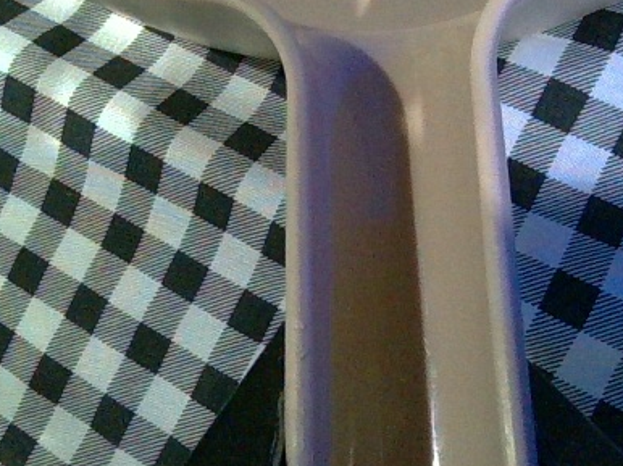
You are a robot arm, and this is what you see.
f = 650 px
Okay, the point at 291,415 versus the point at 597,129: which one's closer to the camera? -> That's the point at 291,415.
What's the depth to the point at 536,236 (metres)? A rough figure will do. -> Roughly 0.14 m from the viewpoint.
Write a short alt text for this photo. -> A close view of a beige channelled object that flares at the top, above a black and white checked cloth.
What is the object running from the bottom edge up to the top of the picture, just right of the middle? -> It is a smooth, pale beige piece with raised edges and a hollow channel, which widens out at the top.
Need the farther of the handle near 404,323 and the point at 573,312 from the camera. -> The point at 573,312 lies farther out.
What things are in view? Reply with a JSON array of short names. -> ["beige channelled object", "black and white checked cloth", "dark area at the bottom"]
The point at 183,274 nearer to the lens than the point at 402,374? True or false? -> false
